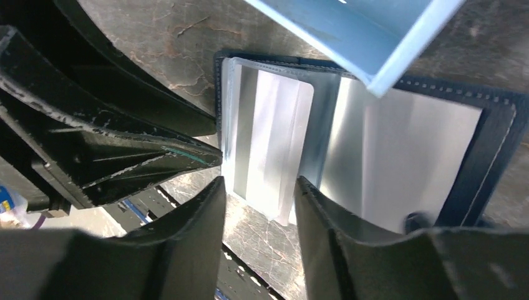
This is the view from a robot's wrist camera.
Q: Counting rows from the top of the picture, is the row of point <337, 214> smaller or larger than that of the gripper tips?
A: larger
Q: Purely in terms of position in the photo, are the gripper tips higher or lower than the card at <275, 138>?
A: lower
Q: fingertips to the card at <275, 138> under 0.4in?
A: nope
